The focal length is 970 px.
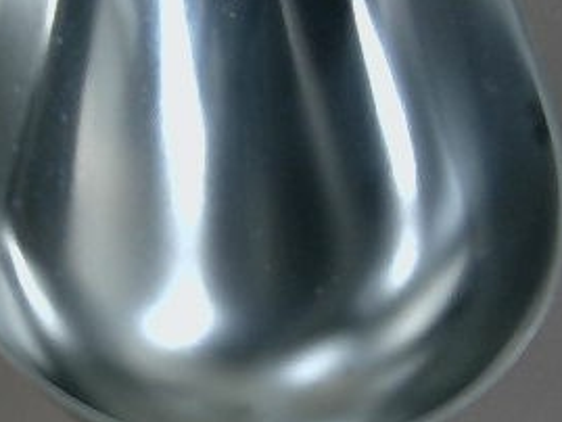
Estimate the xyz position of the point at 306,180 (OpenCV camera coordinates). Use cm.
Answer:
(0.4, -0.4, 14.8)

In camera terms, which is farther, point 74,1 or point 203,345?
point 74,1

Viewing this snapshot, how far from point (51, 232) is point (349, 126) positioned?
4.9 centimetres

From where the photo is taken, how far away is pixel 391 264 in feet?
0.483

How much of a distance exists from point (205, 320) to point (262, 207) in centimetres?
1.9

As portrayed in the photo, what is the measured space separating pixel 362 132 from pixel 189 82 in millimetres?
28

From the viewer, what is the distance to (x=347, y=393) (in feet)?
0.457

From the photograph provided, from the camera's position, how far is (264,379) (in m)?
0.137

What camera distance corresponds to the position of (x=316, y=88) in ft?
0.503

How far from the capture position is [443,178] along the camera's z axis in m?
0.157

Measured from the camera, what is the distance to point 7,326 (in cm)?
14.1

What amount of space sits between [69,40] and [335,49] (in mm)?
42

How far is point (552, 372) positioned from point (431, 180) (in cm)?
23.0

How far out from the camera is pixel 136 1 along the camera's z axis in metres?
0.157

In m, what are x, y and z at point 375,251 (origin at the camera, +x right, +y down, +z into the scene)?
(0.014, 0.006, 0.147)

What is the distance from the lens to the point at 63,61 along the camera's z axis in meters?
0.155

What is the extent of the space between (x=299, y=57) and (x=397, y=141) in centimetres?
2.0

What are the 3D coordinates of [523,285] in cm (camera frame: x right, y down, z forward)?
(3.9, 1.2, 16.3)

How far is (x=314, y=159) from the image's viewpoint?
149 mm
